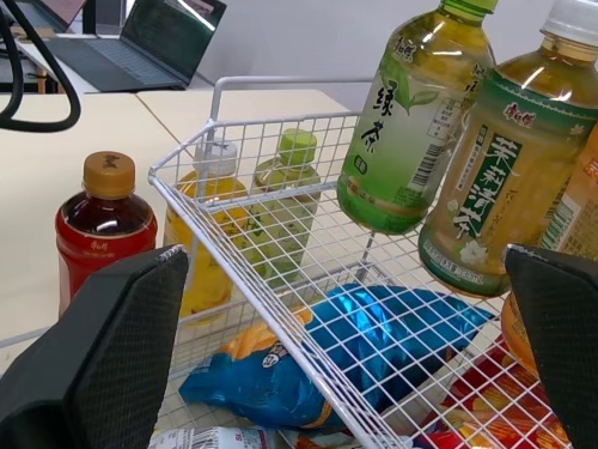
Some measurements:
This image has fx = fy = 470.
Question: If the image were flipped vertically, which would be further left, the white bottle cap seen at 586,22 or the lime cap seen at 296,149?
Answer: The lime cap

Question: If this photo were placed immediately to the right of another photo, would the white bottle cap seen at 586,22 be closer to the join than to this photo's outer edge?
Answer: No

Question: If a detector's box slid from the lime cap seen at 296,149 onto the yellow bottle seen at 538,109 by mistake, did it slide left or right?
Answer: Right

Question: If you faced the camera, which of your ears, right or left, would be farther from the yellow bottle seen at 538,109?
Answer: Right

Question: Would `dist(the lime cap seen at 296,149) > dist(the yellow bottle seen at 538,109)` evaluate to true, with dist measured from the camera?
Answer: Yes

